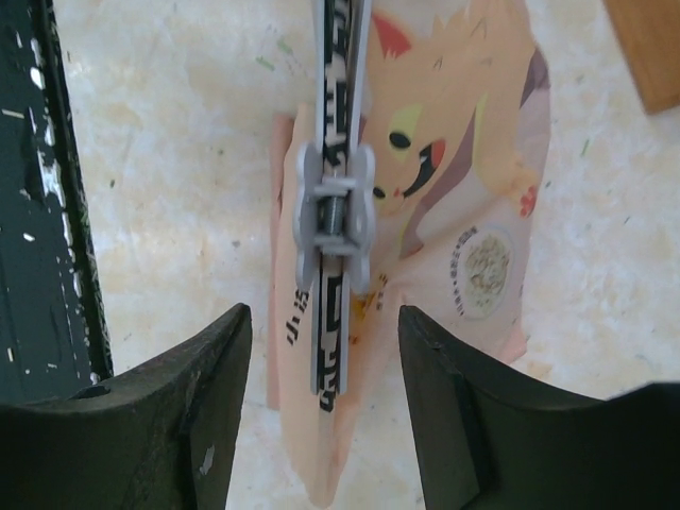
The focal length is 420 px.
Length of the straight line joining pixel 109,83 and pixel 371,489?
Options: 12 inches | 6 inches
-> 12 inches
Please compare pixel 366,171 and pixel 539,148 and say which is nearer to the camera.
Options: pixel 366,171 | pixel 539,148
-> pixel 366,171
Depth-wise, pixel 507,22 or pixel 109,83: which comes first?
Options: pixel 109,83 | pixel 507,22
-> pixel 507,22
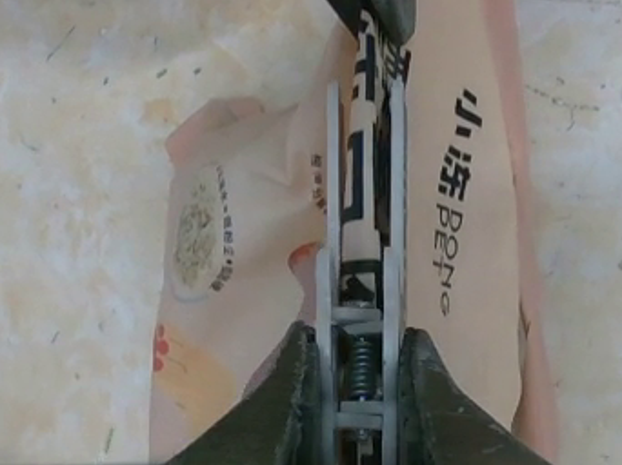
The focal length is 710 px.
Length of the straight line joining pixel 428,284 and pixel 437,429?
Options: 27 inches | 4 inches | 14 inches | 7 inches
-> 4 inches
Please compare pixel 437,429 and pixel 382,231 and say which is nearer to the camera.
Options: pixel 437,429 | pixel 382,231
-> pixel 437,429
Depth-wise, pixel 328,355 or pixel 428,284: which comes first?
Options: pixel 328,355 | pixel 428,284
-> pixel 328,355
